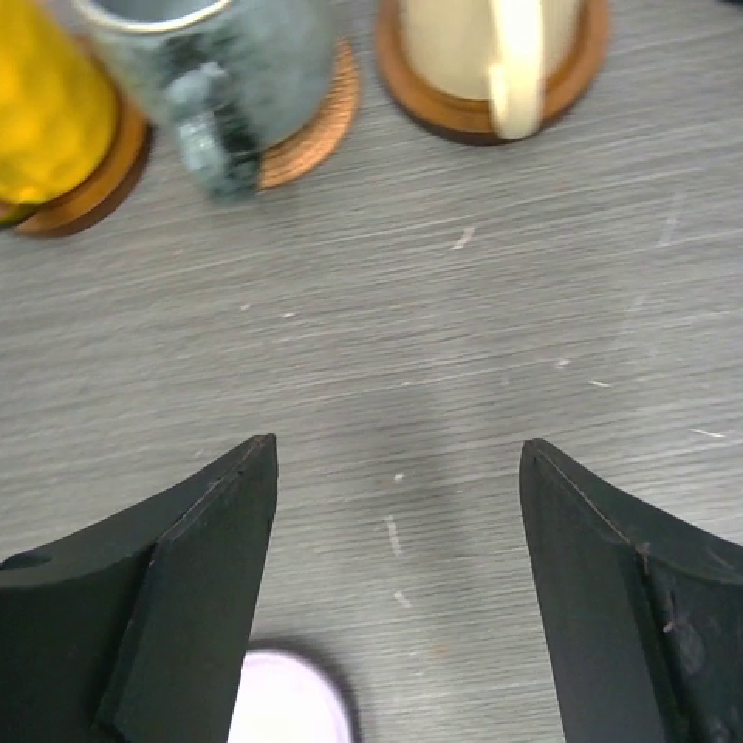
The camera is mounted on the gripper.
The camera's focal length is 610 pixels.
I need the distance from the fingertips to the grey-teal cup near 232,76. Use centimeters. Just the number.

16.2

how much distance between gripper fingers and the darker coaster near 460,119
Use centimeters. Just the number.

19.0

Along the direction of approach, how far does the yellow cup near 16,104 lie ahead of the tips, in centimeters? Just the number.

15.7

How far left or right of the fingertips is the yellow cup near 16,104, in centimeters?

15.4 to the left

